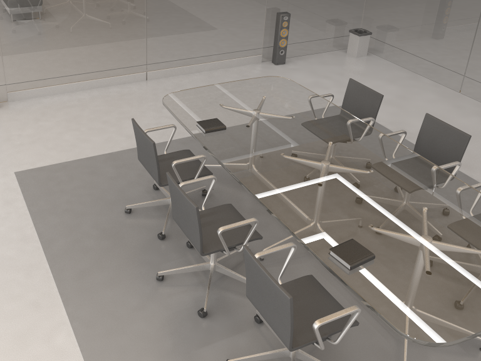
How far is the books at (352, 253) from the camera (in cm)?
297.7
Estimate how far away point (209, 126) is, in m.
4.285
